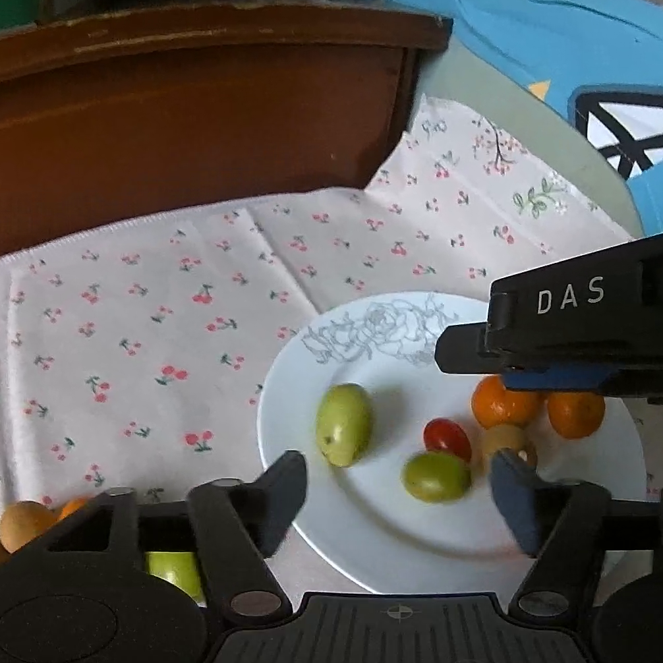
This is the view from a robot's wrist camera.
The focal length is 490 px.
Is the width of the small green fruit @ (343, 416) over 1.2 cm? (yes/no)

Yes.

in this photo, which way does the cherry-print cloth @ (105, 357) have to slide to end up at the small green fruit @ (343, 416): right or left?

Right.

